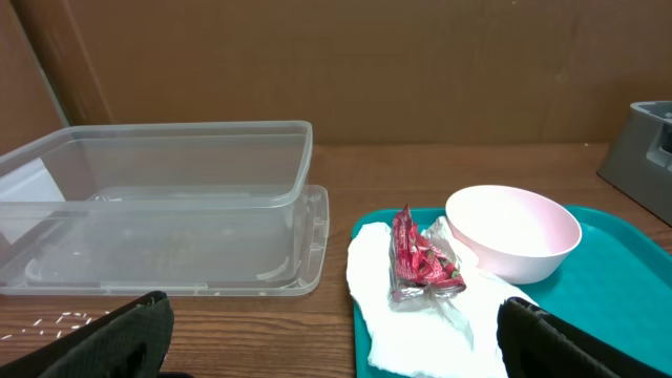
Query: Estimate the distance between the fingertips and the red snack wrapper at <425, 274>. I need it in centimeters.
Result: about 22 centimetres
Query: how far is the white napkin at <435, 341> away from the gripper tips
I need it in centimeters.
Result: about 19 centimetres
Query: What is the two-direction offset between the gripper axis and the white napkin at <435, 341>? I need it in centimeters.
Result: right: 7 centimetres / down: 14 centimetres
